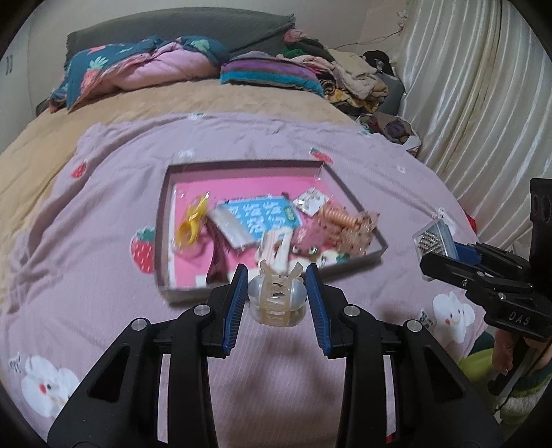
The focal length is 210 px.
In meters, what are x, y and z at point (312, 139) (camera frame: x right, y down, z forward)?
(0.102, -0.222, 0.555)

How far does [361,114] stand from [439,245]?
180.7 centimetres

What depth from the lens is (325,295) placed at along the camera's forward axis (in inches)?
3.52

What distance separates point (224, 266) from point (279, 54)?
81.34 inches

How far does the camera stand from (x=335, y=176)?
1.279 ft

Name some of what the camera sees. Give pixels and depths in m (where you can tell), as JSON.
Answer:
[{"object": "lilac strawberry-print bedsheet", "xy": [103, 214], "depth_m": 0.248}, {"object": "cream curtain", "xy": [465, 103]}]

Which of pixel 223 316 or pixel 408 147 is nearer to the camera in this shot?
pixel 223 316

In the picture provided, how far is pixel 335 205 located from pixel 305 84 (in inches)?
40.95

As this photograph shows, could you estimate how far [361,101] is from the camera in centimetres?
151.9

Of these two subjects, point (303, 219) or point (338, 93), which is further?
point (338, 93)

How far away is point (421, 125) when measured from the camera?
136.9 centimetres

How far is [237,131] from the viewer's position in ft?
1.65

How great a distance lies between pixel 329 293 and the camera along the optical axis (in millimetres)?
91

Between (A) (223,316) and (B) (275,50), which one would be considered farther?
(B) (275,50)

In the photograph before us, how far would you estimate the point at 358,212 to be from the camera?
1.107 feet

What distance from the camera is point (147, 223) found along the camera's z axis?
0.27 m

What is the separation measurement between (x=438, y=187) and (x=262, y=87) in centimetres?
95.6

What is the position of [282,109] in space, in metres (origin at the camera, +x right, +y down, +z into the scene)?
(0.026, -0.417, 0.731)
